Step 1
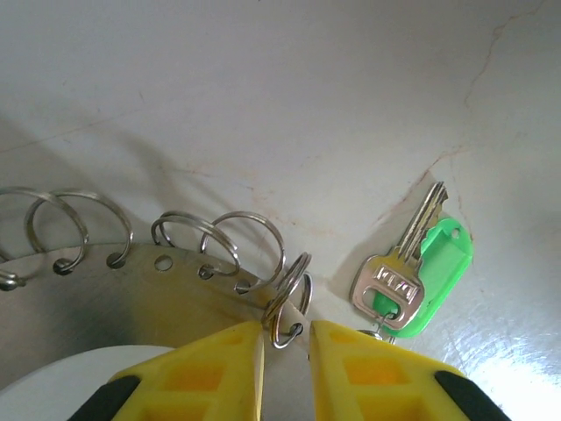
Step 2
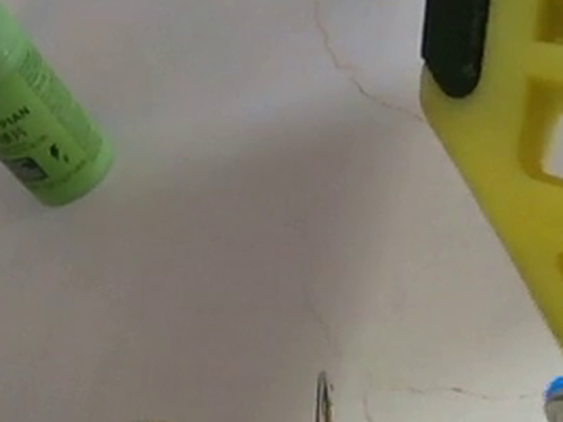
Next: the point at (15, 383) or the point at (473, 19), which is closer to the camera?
The point at (473, 19).
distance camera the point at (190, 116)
17.7 inches.
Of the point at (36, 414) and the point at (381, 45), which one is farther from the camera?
The point at (381, 45).
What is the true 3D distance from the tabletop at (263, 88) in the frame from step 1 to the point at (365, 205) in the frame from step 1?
1.9 inches.
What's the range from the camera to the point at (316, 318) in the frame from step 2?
13.4 inches.
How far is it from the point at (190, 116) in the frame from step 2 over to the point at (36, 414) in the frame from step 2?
6.8 inches.
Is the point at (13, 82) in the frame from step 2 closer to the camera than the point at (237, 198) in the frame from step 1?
No.
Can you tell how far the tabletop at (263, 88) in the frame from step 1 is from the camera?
3.8 inches.
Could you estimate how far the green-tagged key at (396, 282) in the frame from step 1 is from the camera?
4.5 inches.
